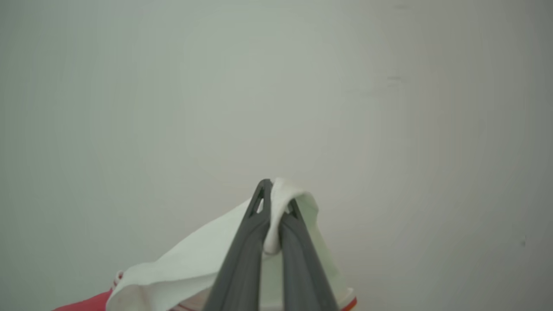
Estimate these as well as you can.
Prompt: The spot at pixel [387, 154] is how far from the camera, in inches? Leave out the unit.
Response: 14.6

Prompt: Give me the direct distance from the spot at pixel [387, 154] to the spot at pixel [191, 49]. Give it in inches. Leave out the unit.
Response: 16.5

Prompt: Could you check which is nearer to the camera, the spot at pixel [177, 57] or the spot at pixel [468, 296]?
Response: spot at pixel [468, 296]

